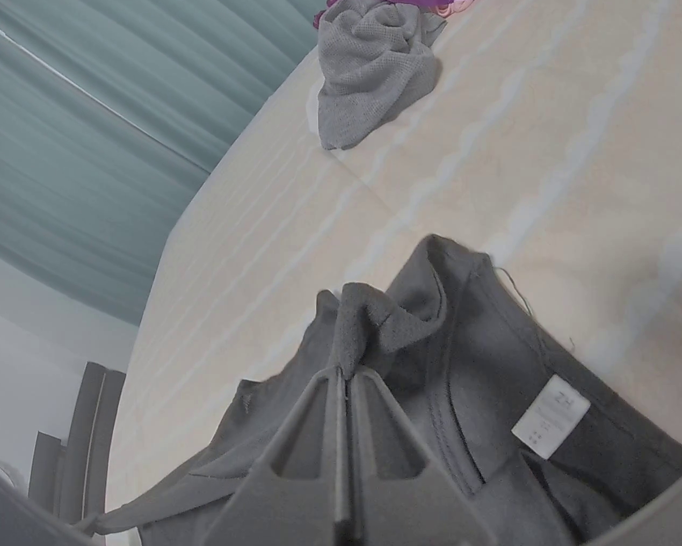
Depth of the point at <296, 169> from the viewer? approximately 39.4 cm
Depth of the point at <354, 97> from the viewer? approximately 27.2 cm
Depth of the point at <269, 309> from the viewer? approximately 28.9 cm
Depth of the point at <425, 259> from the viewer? approximately 15.3 cm
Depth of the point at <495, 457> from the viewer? approximately 10.2 cm
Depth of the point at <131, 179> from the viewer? approximately 125.7 cm
